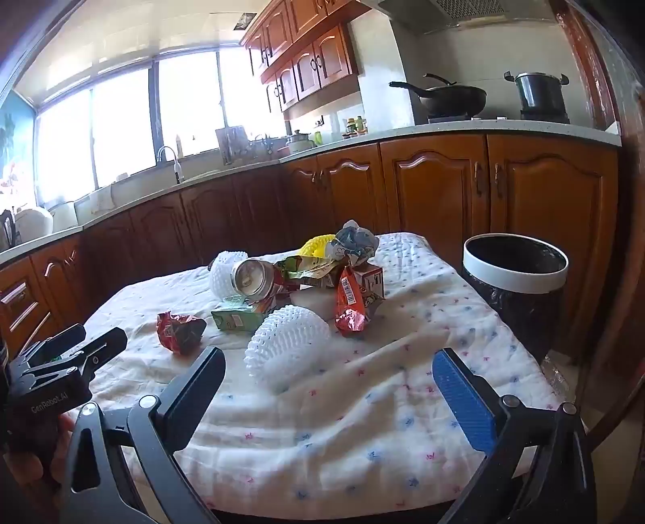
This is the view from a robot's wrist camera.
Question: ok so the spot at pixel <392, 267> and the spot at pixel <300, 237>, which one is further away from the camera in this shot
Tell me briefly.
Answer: The spot at pixel <300, 237>, by depth.

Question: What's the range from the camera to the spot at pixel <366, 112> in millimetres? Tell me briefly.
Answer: Its depth is about 1169 millimetres.

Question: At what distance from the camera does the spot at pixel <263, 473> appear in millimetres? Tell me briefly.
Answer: The camera is 134 millimetres from the spot at pixel <263, 473>.

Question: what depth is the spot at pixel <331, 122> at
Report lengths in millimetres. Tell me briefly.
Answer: Approximately 1706 millimetres.

